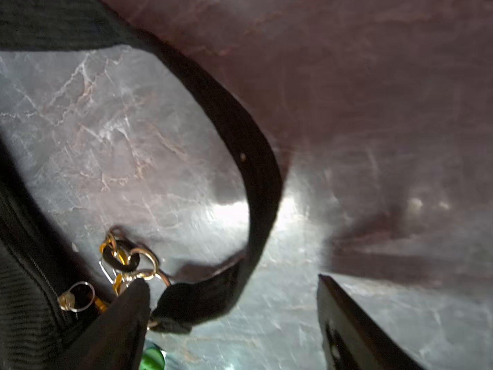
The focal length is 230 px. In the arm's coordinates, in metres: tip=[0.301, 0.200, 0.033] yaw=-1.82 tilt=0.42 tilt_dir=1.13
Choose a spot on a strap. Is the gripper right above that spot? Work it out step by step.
Strap: at (28, 22)
Going straight down, the gripper lands at: (249, 251)
Error right in the image: about -0.105 m
Error up in the image: about 0.097 m
Image right, in the arm's axes = (cos(yaw), sin(yaw)) = (cos(-1.82), sin(-1.82)) = (-0.247, -0.969)
Image up, in the arm's axes = (-sin(yaw), cos(yaw)) = (0.969, -0.247)
Move = error right * image right + error up * image up = -0.105 * (-0.247, -0.969) + 0.097 * (0.969, -0.247) = (0.120, 0.078) m
Goal = tip + move = (0.301, 0.200) + (0.120, 0.078) = (0.421, 0.278) m
Distance to move = sqrt(0.120^2 + 0.078^2) = 0.143 m
Lined up (within 0.02 m)? 0.143 >= 0.02, so no
